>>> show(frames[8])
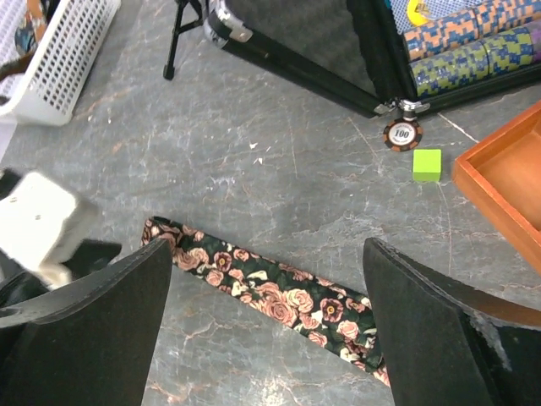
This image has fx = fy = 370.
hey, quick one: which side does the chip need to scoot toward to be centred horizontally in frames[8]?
Left
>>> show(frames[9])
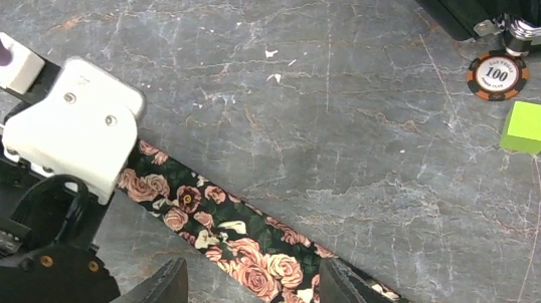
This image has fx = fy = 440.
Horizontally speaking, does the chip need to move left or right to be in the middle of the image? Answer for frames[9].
Left
